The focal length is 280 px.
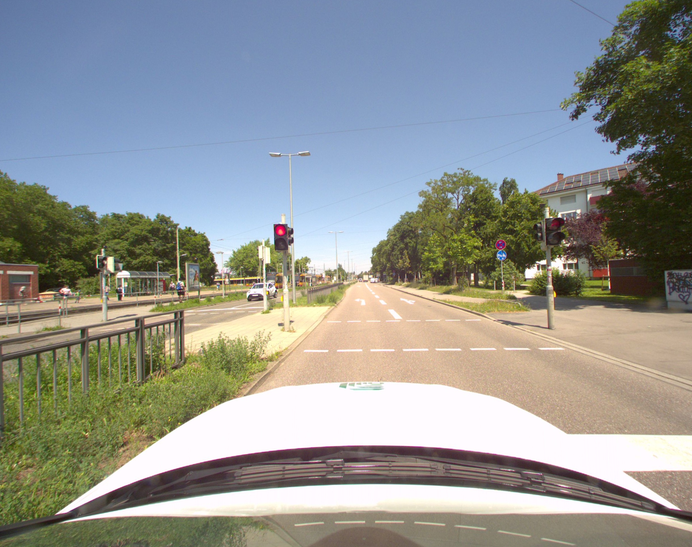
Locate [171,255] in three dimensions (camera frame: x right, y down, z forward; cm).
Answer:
(-3667, -377, 5990)

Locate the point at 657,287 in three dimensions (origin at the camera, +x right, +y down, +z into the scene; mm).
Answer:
(13447, 600, 11309)

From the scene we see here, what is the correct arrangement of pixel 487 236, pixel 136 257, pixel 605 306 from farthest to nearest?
1. pixel 136 257
2. pixel 487 236
3. pixel 605 306

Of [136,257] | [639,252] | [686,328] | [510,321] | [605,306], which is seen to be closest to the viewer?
[686,328]

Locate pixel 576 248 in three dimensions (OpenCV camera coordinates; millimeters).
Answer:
(26241, -2805, 30269)

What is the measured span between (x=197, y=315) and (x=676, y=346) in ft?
55.1

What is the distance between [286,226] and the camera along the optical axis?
7.86 metres

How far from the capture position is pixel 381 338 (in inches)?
274

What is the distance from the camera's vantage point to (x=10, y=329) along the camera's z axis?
11.0 metres

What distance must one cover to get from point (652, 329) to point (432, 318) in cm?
563

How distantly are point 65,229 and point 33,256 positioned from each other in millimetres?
12654

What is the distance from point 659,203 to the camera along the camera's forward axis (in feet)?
37.1

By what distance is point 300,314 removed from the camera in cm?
1145

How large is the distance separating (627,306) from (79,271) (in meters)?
88.5

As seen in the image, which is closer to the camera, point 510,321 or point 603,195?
point 510,321

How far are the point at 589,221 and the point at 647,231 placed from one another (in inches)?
775

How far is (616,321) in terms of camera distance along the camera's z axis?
7588 millimetres

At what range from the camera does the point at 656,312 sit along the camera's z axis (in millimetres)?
8812

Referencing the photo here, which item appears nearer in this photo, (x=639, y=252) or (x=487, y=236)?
(x=639, y=252)

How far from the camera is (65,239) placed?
63268 millimetres

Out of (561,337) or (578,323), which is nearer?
(561,337)

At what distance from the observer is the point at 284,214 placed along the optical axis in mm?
8115

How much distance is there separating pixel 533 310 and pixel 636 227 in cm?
596
